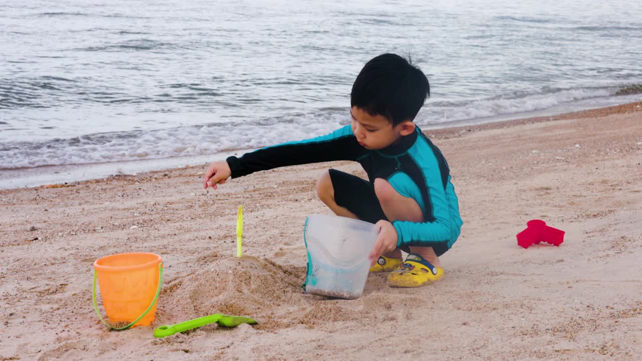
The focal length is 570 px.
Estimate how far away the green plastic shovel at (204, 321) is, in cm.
218.8
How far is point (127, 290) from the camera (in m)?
2.219
